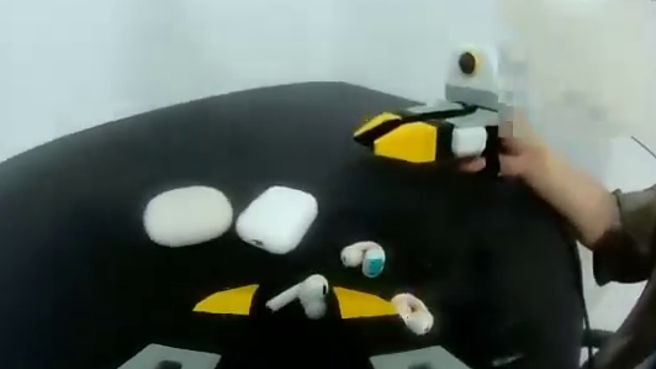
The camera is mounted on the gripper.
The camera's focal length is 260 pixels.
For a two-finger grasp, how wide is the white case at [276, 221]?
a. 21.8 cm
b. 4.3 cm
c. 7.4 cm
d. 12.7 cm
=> b. 4.3 cm
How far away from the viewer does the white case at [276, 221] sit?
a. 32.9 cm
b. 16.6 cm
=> b. 16.6 cm
